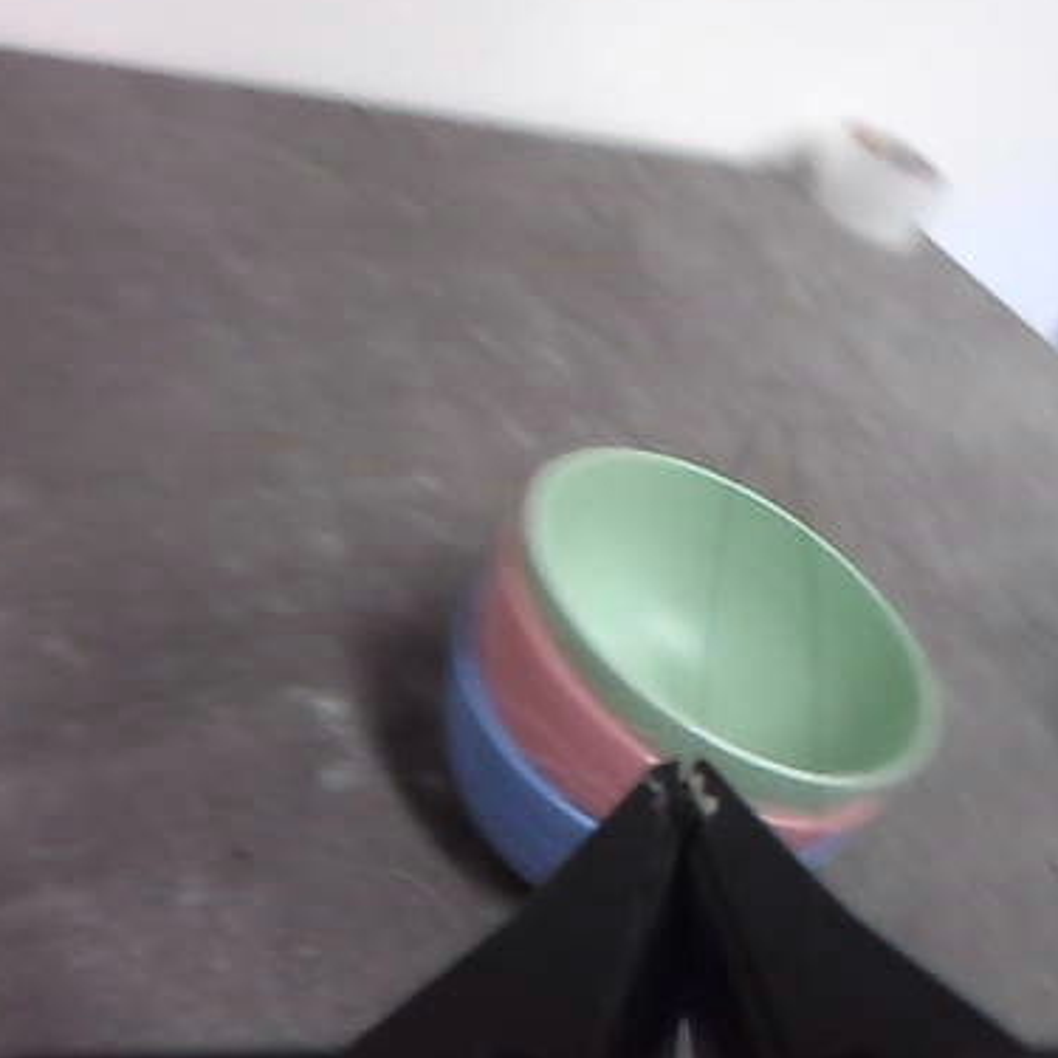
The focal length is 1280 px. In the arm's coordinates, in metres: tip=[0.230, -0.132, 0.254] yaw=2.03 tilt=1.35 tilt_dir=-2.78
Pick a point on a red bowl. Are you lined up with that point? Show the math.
Red bowl: pixel (526, 667)
Going straight down, the gripper lands: below the picture
Offset right in the picture ≈ 0.014 m
Offset up in the picture ≈ 0.185 m
Picture right, in the arm's axes = (cos(yaw), sin(yaw)) = (cos(2.03), sin(2.03)) = (-0.443, 0.896)
Picture up, in the arm's axes = (-sin(yaw), cos(yaw)) = (-0.896, -0.443)
Move = offset right · picture right + offset up · picture up = 0.014 · (-0.443, 0.896) + 0.185 · (-0.896, -0.443) = (-0.172, -0.069) m
Goal = tip + move = (0.230, -0.132) + (-0.172, -0.069) = (0.058, -0.201) m
Distance to move = √((-0.172)² + (-0.069)²) = 0.185 m
Lined up (within 0.02 m)? 0.185 ≥ 0.02, so no
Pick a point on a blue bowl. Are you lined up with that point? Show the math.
Blue bowl: pixel (495, 780)
Going straight down, the gripper lands: below the picture
Offset right in the picture ≈ 0.018 m
Offset up in the picture ≈ 0.173 m
Picture right, in the arm's axes = (cos(yaw), sin(yaw)) = (cos(2.03), sin(2.03)) = (-0.443, 0.896)
Picture up, in the arm's axes = (-sin(yaw), cos(yaw)) = (-0.896, -0.443)
Move = offset right · picture right + offset up · picture up = 0.018 · (-0.443, 0.896) + 0.173 · (-0.896, -0.443) = (-0.163, -0.061) m
Goal = tip + move = (0.230, -0.132) + (-0.163, -0.061) = (0.067, -0.193) m
Distance to move = √((-0.163)² + (-0.061)²) = 0.174 m
Lined up (within 0.02 m)? 0.174 ≥ 0.02, so no
